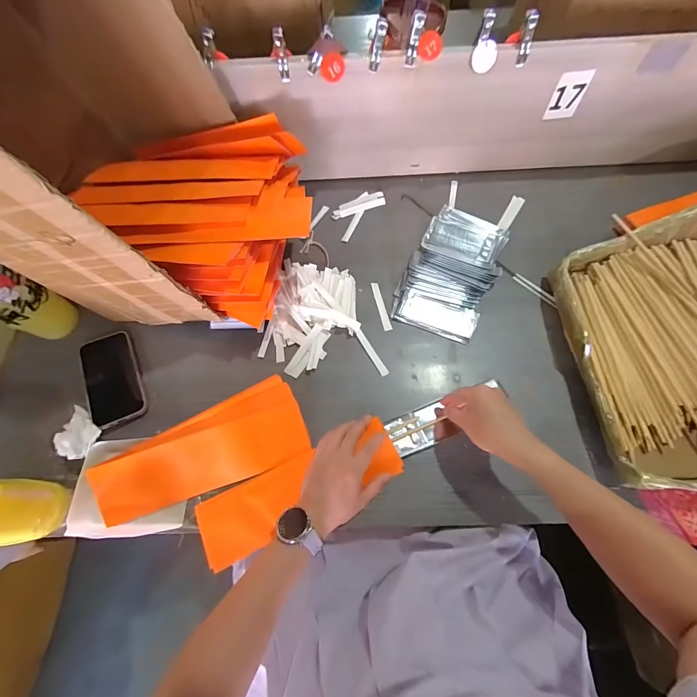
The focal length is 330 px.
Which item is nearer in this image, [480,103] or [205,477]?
[205,477]

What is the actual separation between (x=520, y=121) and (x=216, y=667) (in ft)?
2.737

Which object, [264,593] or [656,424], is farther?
[656,424]

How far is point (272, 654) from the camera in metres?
0.387

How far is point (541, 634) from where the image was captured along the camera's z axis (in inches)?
13.96

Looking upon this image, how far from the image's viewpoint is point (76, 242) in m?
0.337

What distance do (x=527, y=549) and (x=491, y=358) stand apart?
0.874ft

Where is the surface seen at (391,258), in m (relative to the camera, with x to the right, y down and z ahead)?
(0.076, -0.160, 0.585)

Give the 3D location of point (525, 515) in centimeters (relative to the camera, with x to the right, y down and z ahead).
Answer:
(23.3, 22.1, 43.4)

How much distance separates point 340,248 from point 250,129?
0.221m

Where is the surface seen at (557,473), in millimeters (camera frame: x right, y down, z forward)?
(213, 127, 335)

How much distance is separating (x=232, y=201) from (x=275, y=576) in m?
0.460

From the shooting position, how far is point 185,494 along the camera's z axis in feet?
1.470

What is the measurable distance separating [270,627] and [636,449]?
19.15 inches

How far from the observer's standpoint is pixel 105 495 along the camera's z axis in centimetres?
42.9

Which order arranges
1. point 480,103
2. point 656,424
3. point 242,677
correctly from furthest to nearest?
1. point 480,103
2. point 656,424
3. point 242,677

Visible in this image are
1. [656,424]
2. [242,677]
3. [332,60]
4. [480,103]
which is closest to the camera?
[242,677]

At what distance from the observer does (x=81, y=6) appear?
1.306ft

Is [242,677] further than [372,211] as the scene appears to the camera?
No

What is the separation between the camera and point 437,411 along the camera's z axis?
475mm

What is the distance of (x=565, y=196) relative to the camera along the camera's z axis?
0.623 meters

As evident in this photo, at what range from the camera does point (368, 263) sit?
58.5 cm

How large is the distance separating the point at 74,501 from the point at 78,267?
0.294 meters
